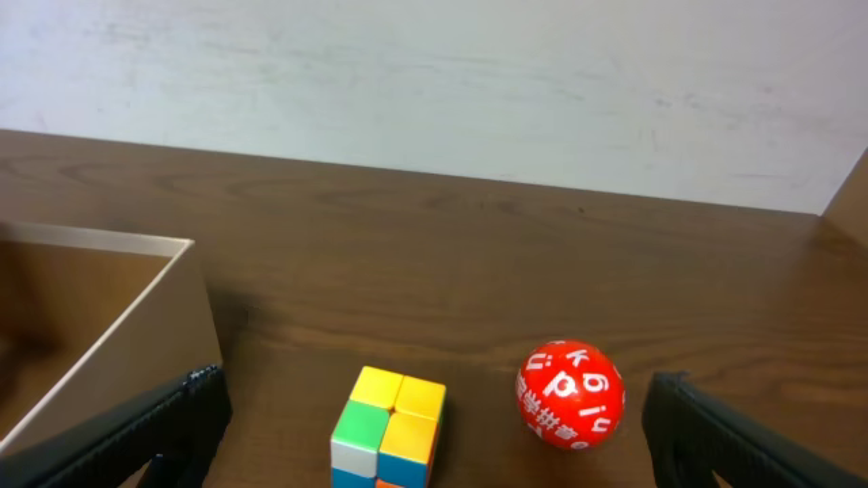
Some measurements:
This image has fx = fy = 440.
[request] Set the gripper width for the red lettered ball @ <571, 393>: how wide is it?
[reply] 5.9 centimeters
